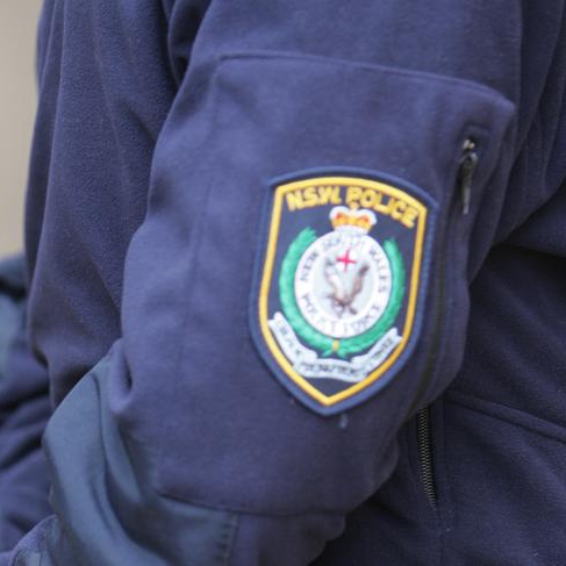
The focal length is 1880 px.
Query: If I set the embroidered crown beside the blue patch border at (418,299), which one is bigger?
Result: the blue patch border
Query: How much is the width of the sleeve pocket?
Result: 12.9cm
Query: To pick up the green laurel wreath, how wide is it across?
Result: 5.0cm
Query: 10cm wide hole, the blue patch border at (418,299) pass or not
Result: yep
